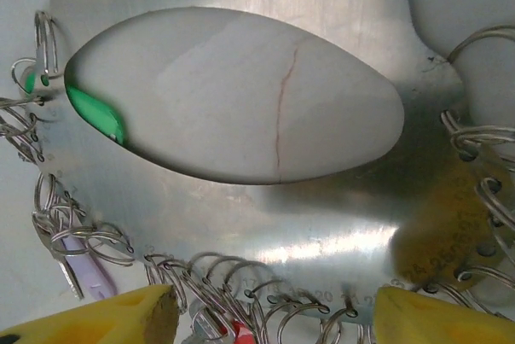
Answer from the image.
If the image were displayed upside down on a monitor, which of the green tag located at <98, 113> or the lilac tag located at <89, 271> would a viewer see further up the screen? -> the lilac tag
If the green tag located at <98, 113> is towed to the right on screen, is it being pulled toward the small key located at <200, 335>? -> yes
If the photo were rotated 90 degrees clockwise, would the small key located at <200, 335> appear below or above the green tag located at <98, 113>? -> below
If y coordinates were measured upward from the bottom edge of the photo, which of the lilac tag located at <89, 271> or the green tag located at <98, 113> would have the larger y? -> the green tag
